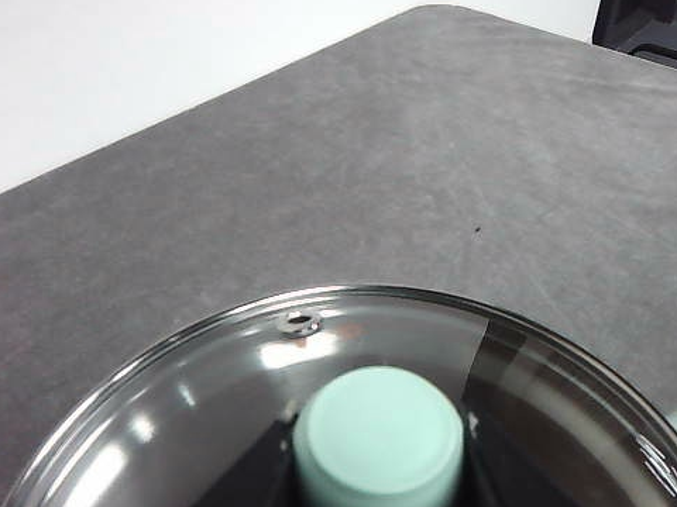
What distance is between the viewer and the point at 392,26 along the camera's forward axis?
748 millimetres

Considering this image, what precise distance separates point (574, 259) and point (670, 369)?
10.1 centimetres

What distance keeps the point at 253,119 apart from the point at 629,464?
1.556 ft

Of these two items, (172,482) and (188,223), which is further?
(188,223)

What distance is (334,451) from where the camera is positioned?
0.104m

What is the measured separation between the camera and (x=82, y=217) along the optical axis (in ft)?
1.520

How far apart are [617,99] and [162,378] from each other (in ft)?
1.852

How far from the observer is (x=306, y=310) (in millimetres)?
194

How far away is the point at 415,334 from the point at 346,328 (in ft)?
0.068

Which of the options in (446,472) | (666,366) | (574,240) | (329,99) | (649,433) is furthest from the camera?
(329,99)

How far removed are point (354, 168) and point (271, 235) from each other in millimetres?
105

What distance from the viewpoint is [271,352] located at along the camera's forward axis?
18.9 centimetres

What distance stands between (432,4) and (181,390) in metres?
0.734

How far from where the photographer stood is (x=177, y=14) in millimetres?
544

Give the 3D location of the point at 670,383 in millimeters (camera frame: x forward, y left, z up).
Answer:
(346, -185, -73)

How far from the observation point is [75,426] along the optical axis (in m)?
0.163

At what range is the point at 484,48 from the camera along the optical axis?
70.1 centimetres

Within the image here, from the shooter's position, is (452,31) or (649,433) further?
(452,31)

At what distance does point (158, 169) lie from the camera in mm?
511

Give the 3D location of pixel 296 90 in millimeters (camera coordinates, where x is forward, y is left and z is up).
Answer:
(618, 39, 155)

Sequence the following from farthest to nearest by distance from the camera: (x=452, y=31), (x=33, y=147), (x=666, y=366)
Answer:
(x=452, y=31) → (x=33, y=147) → (x=666, y=366)

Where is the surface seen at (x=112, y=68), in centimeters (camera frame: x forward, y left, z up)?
(51.8, 17.5, 14.4)

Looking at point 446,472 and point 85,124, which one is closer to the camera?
point 446,472
